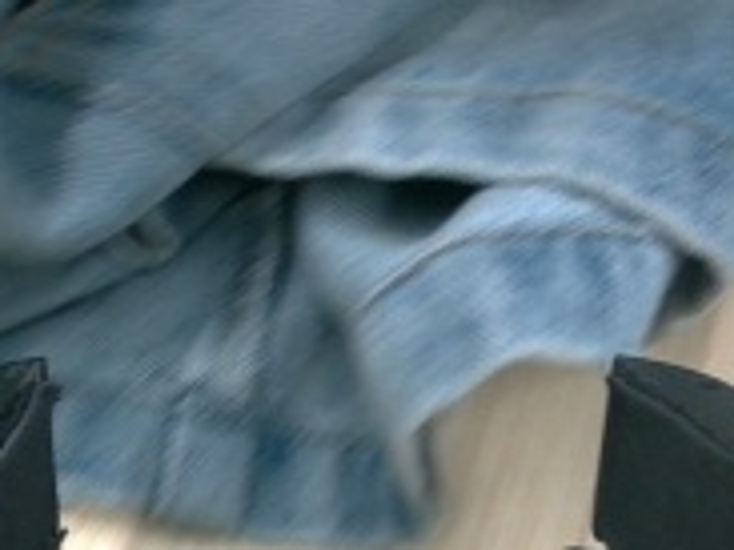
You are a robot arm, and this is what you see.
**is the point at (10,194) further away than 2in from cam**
Yes.

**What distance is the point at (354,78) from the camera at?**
14.6cm, roughly.

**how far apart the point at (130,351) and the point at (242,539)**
Estimated: 3.7cm.

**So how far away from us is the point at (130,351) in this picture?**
About 14.4cm.

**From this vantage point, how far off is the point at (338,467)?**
The depth is 14.1cm.

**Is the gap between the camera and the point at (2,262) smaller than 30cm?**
Yes.

